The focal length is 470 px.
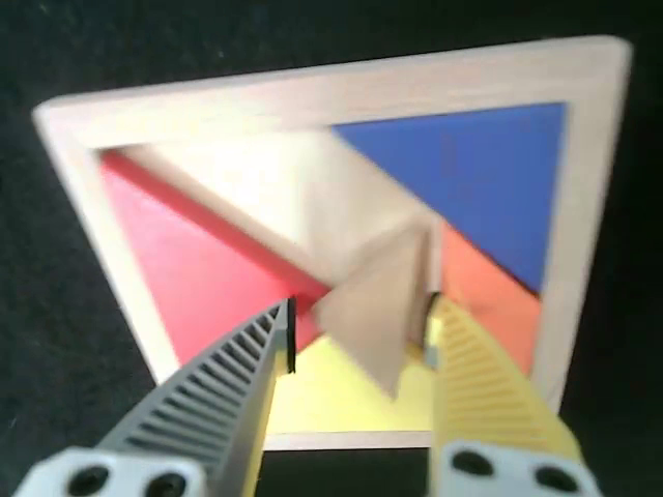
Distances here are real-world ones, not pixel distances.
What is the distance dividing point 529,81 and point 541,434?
0.072 meters

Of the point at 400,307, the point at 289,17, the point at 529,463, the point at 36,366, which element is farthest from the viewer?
the point at 36,366

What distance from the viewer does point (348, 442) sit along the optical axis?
173mm

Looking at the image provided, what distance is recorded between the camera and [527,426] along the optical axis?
8.3cm

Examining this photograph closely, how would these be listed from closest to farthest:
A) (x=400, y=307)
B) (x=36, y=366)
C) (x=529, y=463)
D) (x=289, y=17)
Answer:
(x=529, y=463), (x=289, y=17), (x=400, y=307), (x=36, y=366)

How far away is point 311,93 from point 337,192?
0.026 metres

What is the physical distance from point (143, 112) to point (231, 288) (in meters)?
0.053

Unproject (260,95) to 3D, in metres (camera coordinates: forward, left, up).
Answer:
(0.108, 0.014, 0.034)

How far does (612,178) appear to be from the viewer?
4.57 inches

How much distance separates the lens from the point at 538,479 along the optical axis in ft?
0.234

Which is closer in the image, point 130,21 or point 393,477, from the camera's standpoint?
point 130,21

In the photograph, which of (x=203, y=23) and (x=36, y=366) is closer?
(x=203, y=23)

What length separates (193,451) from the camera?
0.078 metres

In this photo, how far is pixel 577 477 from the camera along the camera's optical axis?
0.070m

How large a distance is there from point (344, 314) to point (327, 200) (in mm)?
33

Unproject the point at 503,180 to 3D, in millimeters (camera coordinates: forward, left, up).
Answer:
(116, -45, 15)

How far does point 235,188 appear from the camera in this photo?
0.402 feet

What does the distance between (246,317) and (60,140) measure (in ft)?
0.222

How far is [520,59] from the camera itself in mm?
100

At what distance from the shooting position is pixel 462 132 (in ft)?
0.359

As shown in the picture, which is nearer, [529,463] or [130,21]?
[529,463]

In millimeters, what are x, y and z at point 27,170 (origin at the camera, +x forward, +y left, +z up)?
(123, 76, 19)

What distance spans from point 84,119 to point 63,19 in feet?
0.072
